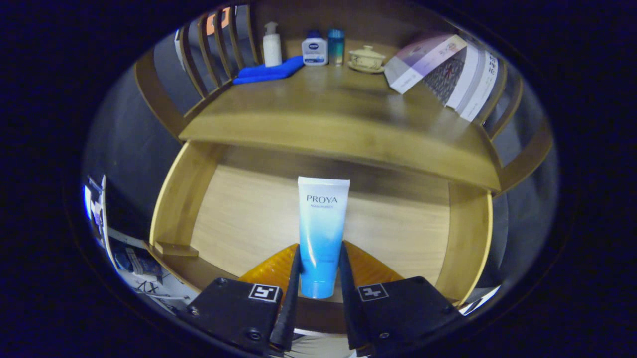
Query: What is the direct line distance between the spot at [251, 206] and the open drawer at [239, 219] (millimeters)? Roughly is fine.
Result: 35
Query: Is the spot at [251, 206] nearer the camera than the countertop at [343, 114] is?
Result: No.
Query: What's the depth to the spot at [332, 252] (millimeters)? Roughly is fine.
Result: 123
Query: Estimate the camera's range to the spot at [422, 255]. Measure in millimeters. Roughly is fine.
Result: 204
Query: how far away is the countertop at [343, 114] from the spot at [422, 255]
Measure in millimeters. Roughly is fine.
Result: 283
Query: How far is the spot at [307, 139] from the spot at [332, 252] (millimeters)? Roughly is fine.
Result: 131
